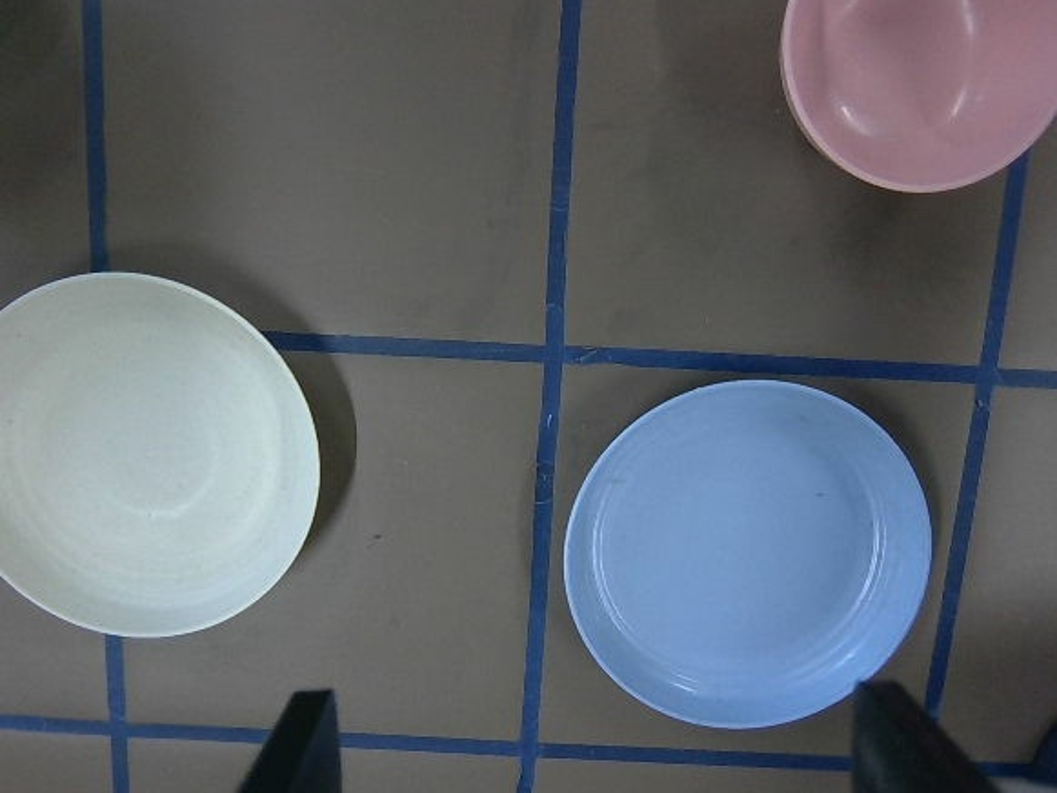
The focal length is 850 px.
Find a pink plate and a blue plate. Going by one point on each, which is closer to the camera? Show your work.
Pink plate: at (926, 71), depth ≈ 42.1 cm
Blue plate: at (748, 544), depth ≈ 47.7 cm
Comparison: 42.1 < 47.7
Closer to the camera: pink plate
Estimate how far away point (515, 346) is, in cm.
46.0
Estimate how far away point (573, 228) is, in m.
0.45
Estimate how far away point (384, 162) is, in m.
0.44
